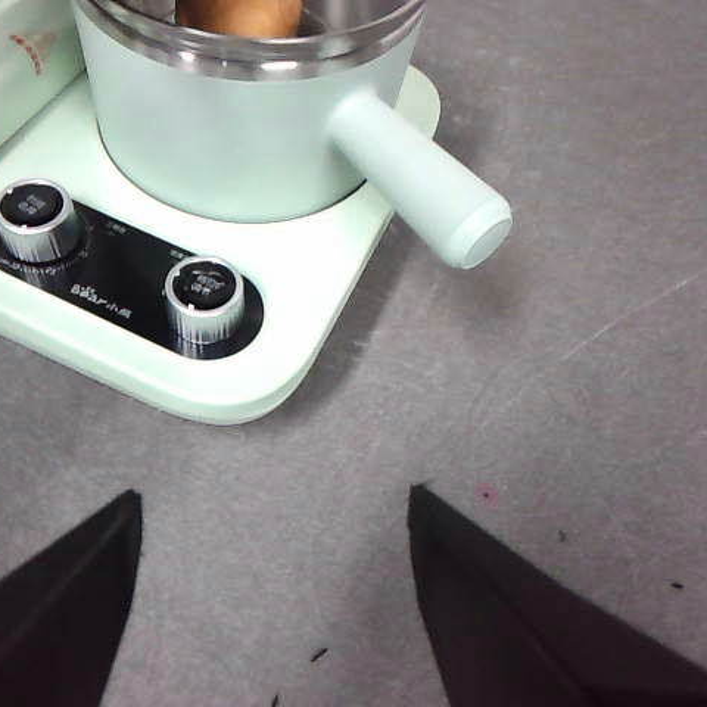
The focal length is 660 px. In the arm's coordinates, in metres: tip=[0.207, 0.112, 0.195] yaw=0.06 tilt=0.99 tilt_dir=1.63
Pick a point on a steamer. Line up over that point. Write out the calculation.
Steamer: pixel (233, 133)
Going straight down, the gripper lands at: (269, 682)
Error right in the picture: about -0.018 m
Error up in the picture: about 0.183 m
Picture right, in the arm's axes = (cos(yaw), sin(yaw)) = (cos(0.06), sin(0.06)) = (0.998, 0.060)
Picture up, in the arm's axes = (-sin(yaw), cos(yaw)) = (-0.060, 0.998)
Move = error right * picture right + error up * picture up = -0.018 * (0.998, 0.060) + 0.183 * (-0.060, 0.998) = (-0.029, 0.182) m
Goal = tip + move = (0.207, 0.112) + (-0.029, 0.182) = (0.178, 0.294) m
Distance to move = sqrt((-0.029)^2 + 0.182^2) = 0.184 m
Lined up before moving (within 0.02 m)? 0.184 >= 0.02, so no
